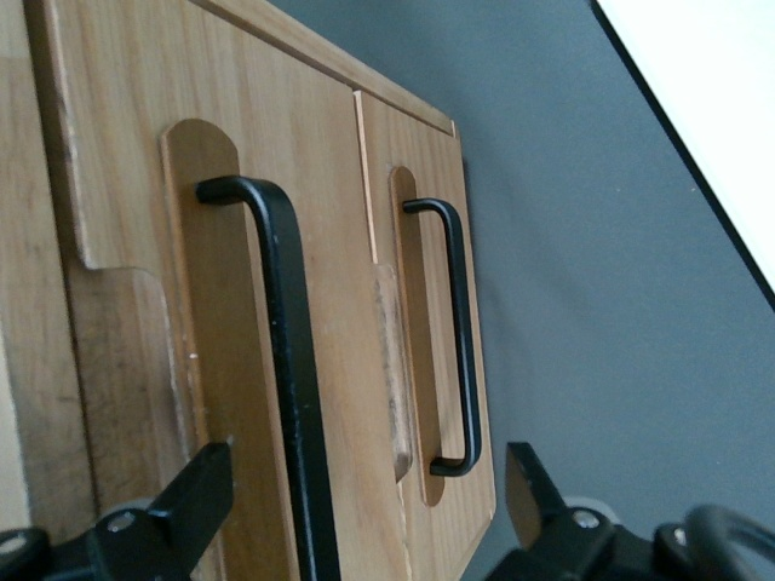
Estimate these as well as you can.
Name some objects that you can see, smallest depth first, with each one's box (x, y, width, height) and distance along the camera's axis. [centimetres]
wooden cabinet: [0, 0, 94, 540]; 11.2 cm
wooden cabinet: [16, 0, 478, 581]; 14.2 cm

